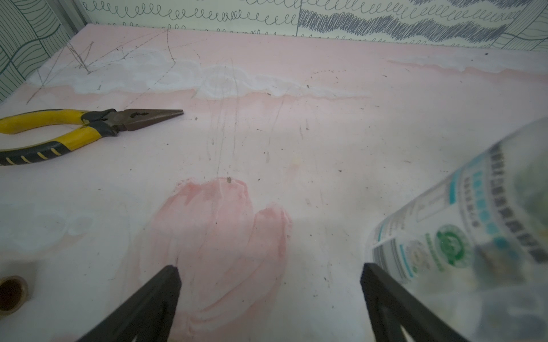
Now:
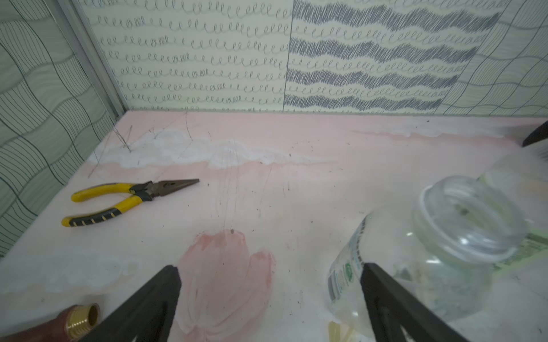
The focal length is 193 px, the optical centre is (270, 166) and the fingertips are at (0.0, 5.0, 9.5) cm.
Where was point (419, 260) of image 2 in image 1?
out of view
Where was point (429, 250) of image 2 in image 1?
out of view
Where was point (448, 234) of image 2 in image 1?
out of view
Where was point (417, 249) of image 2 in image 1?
out of view
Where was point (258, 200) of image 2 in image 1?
[266, 140]
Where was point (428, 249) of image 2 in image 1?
out of view
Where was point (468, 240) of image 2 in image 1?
out of view
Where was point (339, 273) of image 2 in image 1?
[409, 247]
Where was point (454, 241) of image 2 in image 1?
out of view
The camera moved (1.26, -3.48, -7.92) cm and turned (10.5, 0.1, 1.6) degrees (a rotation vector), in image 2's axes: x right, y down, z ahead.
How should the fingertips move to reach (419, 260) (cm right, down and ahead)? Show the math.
Match in image 1: out of view, so can't triangulate
Estimated depth ≈ 10.5 cm
Right of the camera ≈ 8.2 cm
Down from the camera ≈ 4.9 cm
From the fingertips = (right, down, depth) − fingertips = (8.2, 4.9, 10.5) − (0.0, 5.0, 9.5) = (8.2, -0.1, 1.0) cm
Between the fingers? no
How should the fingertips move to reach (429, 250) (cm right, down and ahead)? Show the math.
Match in image 1: out of view, so can't triangulate
Estimated depth ≈ 10.0 cm
Right of the camera ≈ 8.3 cm
Down from the camera ≈ 4.1 cm
From the fingertips = (right, down, depth) − fingertips = (8.3, 4.1, 10.0) − (0.0, 5.0, 9.5) = (8.3, -0.9, 0.5) cm
Between the fingers? no
